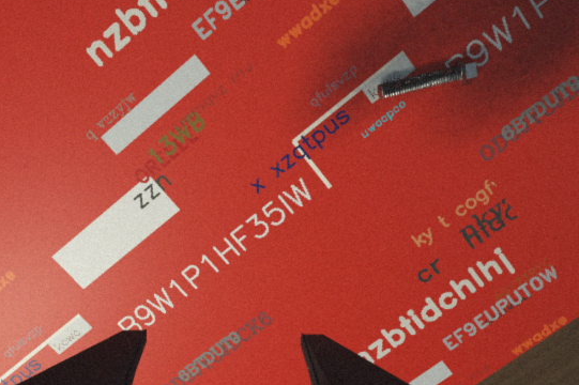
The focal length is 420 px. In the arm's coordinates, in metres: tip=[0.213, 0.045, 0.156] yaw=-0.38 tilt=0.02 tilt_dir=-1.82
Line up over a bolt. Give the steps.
Bolt: pixel (433, 78)
Where the gripper would land: (226, 243)
Error right in the image ~ 0.104 m
Error up in the image ~ 0.095 m
Image right, in the arm's axes = (cos(yaw), sin(yaw)) = (cos(-0.38), sin(-0.38)) = (0.929, -0.371)
Image up, in the arm's axes = (-sin(yaw), cos(yaw)) = (0.371, 0.929)
Move = error right * image right + error up * image up = 0.104 * (0.929, -0.371) + 0.095 * (0.371, 0.929) = (0.132, 0.050) m
New position = tip + move = (0.213, 0.045) + (0.132, 0.050) = (0.345, 0.095) m
Distance to move = sqrt(0.132**2 + 0.050**2) = 0.141 m
Lined up before moving (within 0.02 m)? 0.141 >= 0.02, so no
